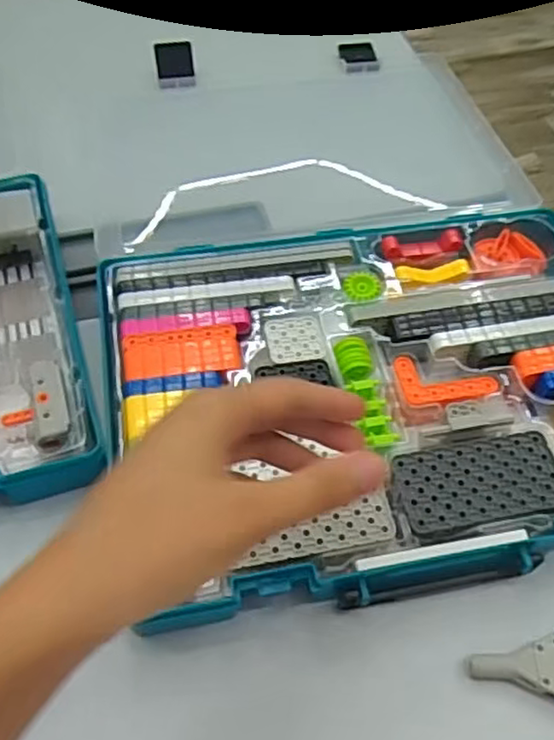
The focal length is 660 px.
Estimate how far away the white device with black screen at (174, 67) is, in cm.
65.6
